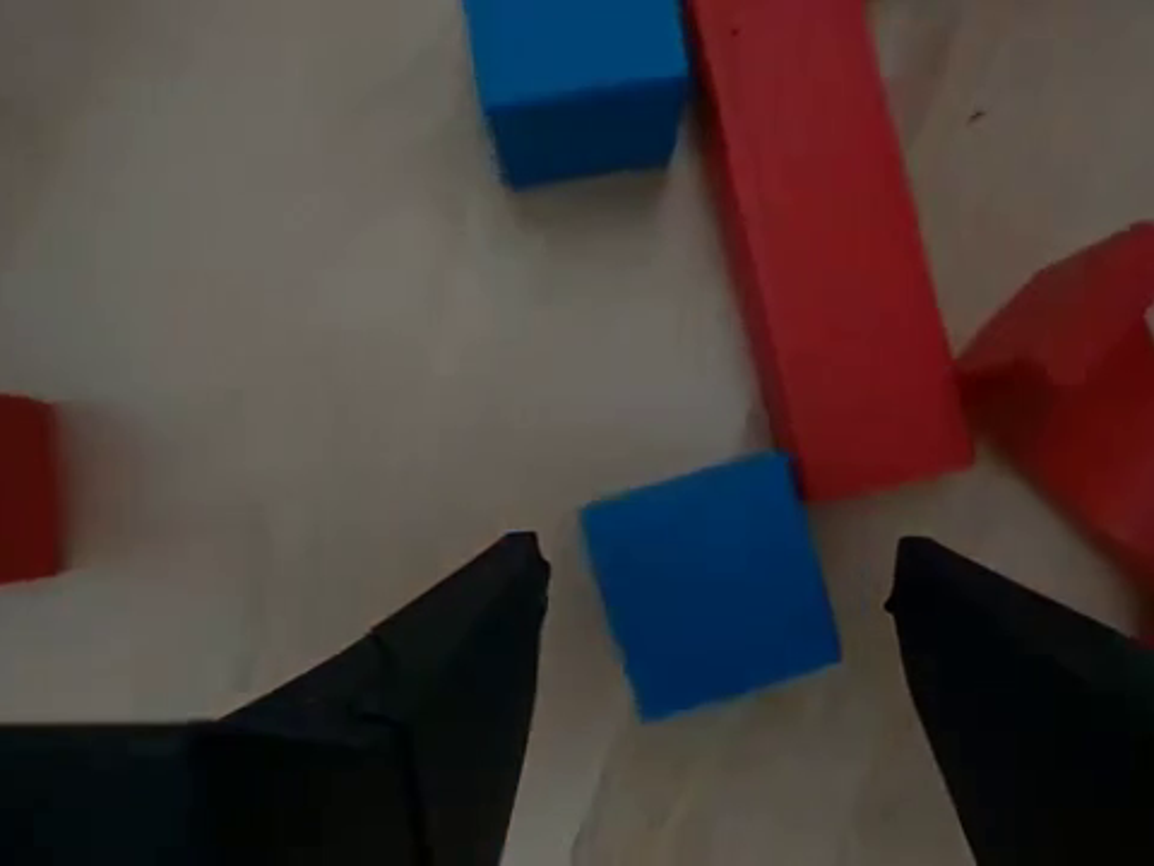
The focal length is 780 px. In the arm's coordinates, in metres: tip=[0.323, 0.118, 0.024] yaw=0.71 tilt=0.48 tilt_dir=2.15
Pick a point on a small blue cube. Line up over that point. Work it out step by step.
Small blue cube: at (710, 585)
Going straight down, the gripper lands at: (705, 567)
Gap right in the image ≈ 0.002 m
Gap up in the image ≈ -0.003 m
Image right, in the arm's axes = (cos(yaw), sin(yaw)) = (cos(0.71), sin(0.71)) = (0.758, 0.652)
Image up, in the arm's axes = (-sin(yaw), cos(yaw)) = (-0.652, 0.758)
Move = gap right × image right + gap up × image up = 0.002 × (0.758, 0.652) + (-0.003) × (-0.652, 0.758) = (0.003, -0.001) m
Target = tip + move = (0.323, 0.118) + (0.003, -0.001) = (0.326, 0.117) m
Distance to move = √(0.003² + (-0.001)²) = 0.003 m
Lined up already (within 0.02 m)? 0.003 < 0.02, so yes
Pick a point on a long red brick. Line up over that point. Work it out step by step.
Long red brick: at (823, 241)
Going straight down, the gripper lands at: (705, 567)
Gap right in the image ≈ 0.021 m
Gap up in the image ≈ 0.052 m
Image right, in the arm's axes = (cos(yaw), sin(yaw)) = (cos(0.71), sin(0.71)) = (0.758, 0.652)
Image up, in the arm's axes = (-sin(yaw), cos(yaw)) = (-0.652, 0.758)
Move = gap right × image right + gap up × image up = 0.021 × (0.758, 0.652) + 0.052 × (-0.652, 0.758) = (-0.018, 0.053) m
Target = tip + move = (0.323, 0.118) + (-0.018, 0.053) = (0.305, 0.171) m
Distance to move = √((-0.018)² + 0.053²) = 0.056 m
Lined up already (within 0.02 m)? 0.056 ≥ 0.02, so no
